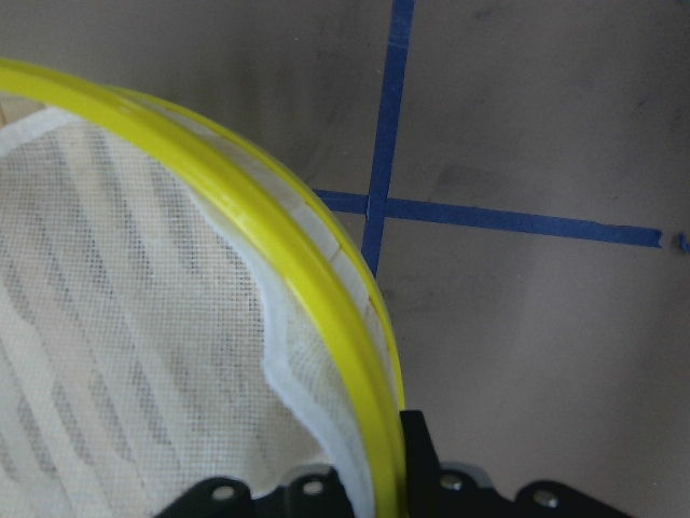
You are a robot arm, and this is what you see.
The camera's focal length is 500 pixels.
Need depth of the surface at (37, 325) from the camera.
approximately 6.6 in

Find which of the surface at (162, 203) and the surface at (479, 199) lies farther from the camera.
the surface at (479, 199)

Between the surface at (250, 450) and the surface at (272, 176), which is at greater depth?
the surface at (250, 450)

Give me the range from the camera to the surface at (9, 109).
approximately 5.9 in

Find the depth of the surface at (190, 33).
approximately 9.0 in

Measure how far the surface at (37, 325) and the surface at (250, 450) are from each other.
approximately 3.3 in

